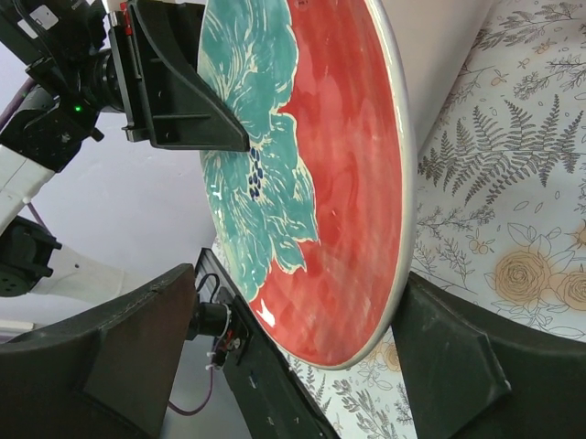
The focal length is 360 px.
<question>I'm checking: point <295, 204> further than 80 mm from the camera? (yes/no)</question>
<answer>Yes.</answer>
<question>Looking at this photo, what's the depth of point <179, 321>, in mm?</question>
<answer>Around 126 mm.</answer>
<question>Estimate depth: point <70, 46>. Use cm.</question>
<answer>Around 28.5 cm.</answer>
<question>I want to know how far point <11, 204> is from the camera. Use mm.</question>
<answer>Around 385 mm.</answer>
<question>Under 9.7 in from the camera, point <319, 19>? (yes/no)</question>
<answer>Yes.</answer>
